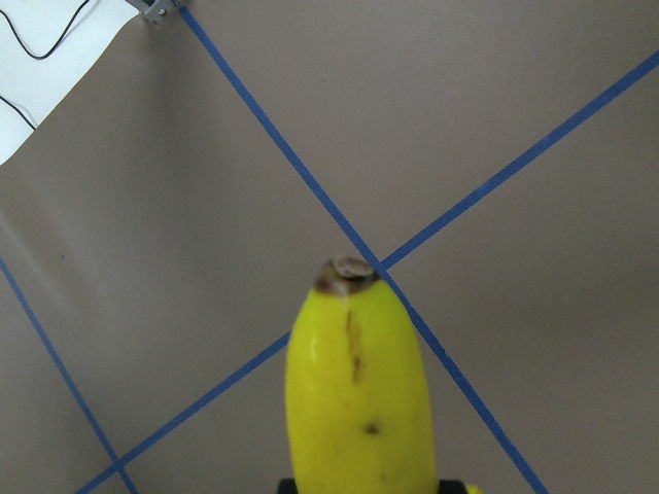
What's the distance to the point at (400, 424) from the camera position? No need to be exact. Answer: 0.11m
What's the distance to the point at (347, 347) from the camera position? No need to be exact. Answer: 0.11m
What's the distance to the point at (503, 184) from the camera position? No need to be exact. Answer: 0.43m
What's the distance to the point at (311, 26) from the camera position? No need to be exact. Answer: 0.49m
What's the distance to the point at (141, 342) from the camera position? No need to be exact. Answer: 0.55m
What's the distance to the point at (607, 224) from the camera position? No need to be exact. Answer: 0.41m
